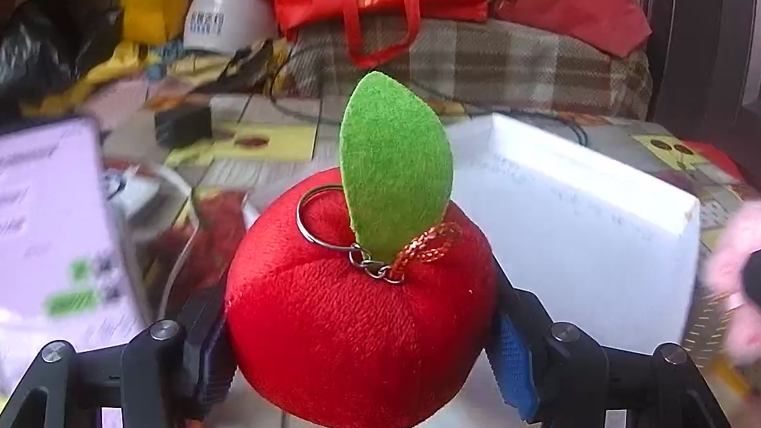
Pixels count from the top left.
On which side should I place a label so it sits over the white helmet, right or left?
left
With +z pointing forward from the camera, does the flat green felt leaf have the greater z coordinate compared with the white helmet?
no
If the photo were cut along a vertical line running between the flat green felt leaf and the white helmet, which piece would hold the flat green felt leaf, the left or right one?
right
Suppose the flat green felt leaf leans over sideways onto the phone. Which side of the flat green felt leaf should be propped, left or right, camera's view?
left
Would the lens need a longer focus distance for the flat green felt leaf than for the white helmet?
no
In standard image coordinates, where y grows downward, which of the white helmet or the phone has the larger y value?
the phone
